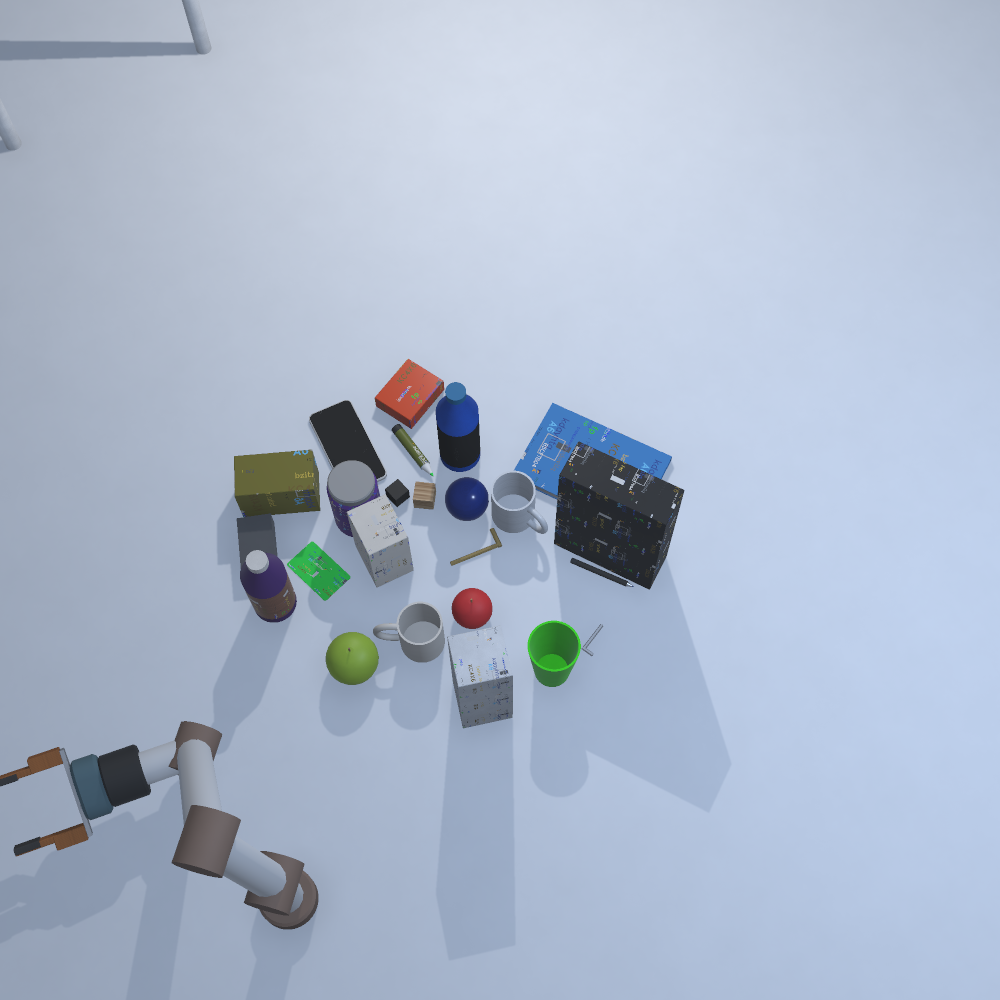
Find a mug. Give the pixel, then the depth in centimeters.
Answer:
(416, 632), 202.7 centimeters

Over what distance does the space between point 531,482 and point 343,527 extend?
0.29 meters

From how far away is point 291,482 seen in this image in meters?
2.05

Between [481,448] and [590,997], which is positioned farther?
[481,448]

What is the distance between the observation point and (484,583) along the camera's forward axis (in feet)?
6.77

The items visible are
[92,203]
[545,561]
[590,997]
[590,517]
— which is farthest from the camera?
[92,203]

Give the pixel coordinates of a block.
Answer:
(397,493)

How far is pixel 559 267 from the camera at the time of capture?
7.537ft

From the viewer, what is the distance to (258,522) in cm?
206.8

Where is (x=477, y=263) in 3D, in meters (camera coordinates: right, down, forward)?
(-0.038, -0.395, 2.302)

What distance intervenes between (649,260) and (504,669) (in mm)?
836

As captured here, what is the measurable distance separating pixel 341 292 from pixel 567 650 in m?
0.73

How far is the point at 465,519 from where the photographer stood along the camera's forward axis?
2.07 m

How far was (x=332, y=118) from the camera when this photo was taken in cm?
243.1

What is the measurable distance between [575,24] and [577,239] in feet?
1.55

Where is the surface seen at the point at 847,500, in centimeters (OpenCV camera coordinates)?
(53.3, 0.1, 211.6)

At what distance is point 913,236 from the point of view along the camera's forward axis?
231.8 cm

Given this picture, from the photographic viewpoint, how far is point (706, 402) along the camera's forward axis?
2.19 m
